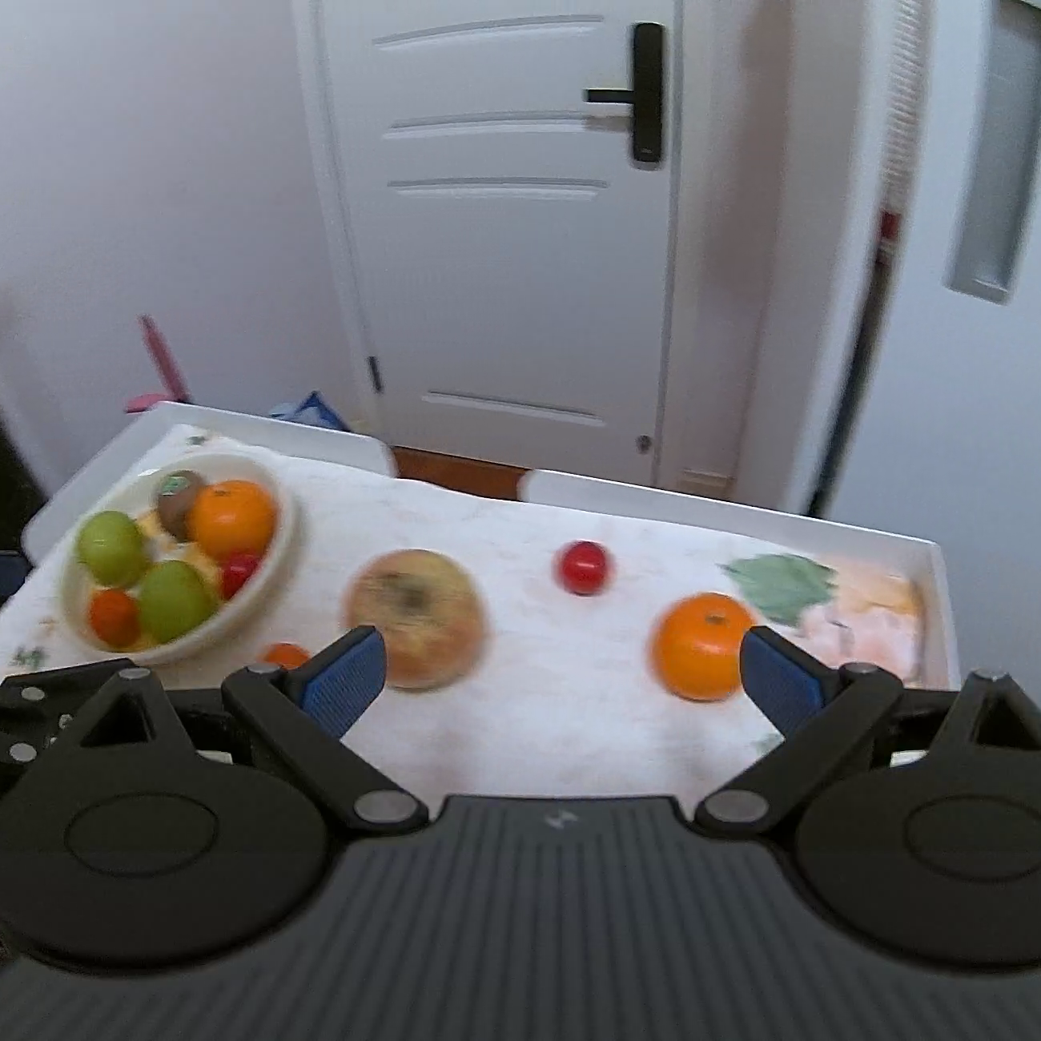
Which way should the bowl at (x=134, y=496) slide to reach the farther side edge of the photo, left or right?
Right
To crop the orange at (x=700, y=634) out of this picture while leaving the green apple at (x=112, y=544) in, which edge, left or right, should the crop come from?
Right
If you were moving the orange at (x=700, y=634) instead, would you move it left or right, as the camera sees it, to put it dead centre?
Left
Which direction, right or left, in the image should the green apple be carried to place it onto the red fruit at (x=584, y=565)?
Right
